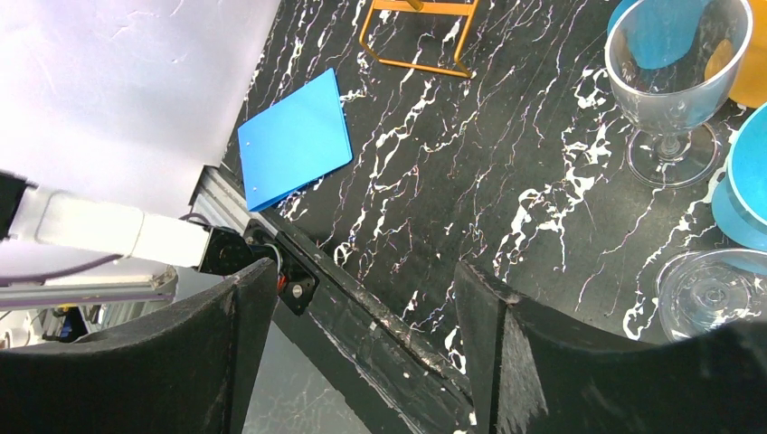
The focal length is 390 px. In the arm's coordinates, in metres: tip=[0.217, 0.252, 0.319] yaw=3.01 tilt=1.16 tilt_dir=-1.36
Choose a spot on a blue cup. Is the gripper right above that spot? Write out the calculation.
Blue cup: pixel (739, 202)
Going straight down, the gripper lands at: (560, 277)
Offset right in the picture ≈ 0.125 m
Offset up in the picture ≈ 0.032 m
Picture right, in the arm's axes = (cos(yaw), sin(yaw)) = (cos(3.01), sin(3.01)) = (-0.991, 0.131)
Picture up, in the arm's axes = (-sin(yaw), cos(yaw)) = (-0.131, -0.991)
Move = offset right * picture right + offset up * picture up = 0.125 * (-0.991, 0.131) + 0.032 * (-0.131, -0.991) = (-0.128, -0.015) m
Target = tip + move = (0.217, 0.252) + (-0.128, -0.015) = (0.089, 0.237) m
Distance to move = sqrt((-0.128)^2 + (-0.015)^2) = 0.129 m
Lined up (within 0.02 m)? 0.129 >= 0.02, so no
